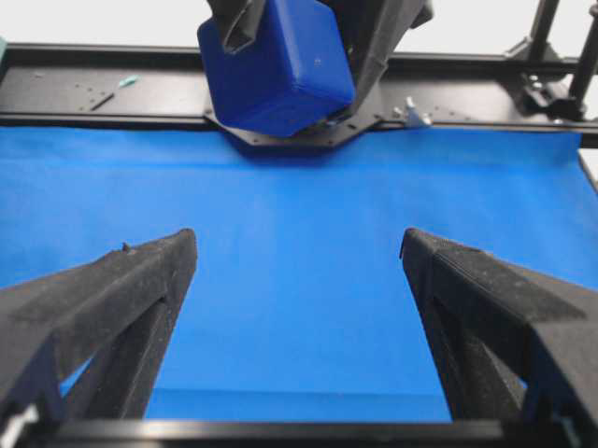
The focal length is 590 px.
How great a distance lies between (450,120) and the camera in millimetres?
676

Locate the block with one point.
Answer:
(281,65)

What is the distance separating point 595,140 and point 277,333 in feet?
1.433

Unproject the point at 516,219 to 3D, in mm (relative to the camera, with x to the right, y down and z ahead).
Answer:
(218, 0, 569)

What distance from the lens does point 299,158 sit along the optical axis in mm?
625

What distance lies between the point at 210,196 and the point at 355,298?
7.14 inches

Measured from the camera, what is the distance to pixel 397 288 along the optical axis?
0.503 m

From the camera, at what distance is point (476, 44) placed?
836 millimetres

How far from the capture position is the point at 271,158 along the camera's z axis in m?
0.624

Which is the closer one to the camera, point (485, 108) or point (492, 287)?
point (492, 287)

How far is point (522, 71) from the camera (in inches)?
30.52

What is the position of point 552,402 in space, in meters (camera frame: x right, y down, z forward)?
(0.038, 0.027, 0.086)

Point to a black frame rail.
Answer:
[94,89]

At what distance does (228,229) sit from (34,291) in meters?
0.442

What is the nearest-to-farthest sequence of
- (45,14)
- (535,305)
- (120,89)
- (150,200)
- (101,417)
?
(535,305) → (101,417) → (150,200) → (120,89) → (45,14)

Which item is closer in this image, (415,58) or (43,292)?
(43,292)

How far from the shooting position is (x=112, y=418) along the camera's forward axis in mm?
122

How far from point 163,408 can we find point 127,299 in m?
0.321

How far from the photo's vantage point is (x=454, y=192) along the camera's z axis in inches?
23.46
